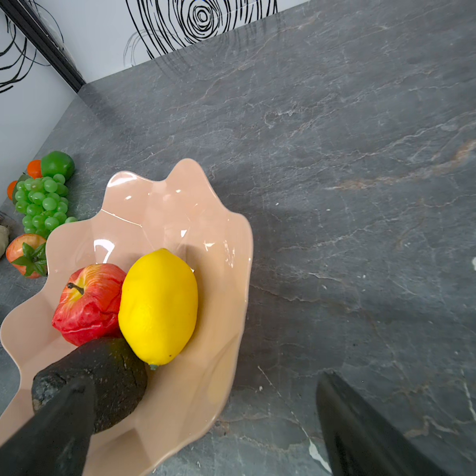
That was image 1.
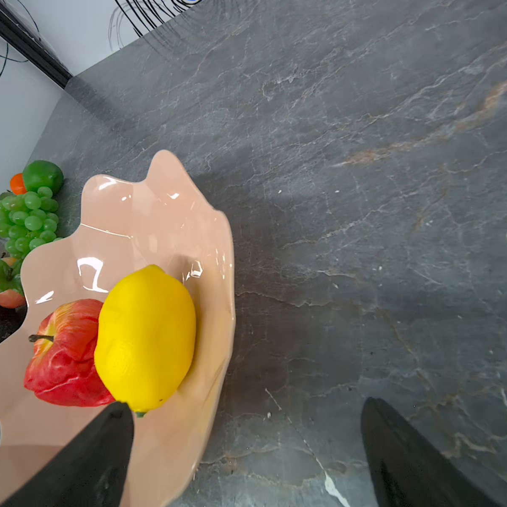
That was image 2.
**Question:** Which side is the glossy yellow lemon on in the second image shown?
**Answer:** left

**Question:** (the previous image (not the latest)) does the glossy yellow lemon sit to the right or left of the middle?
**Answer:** left

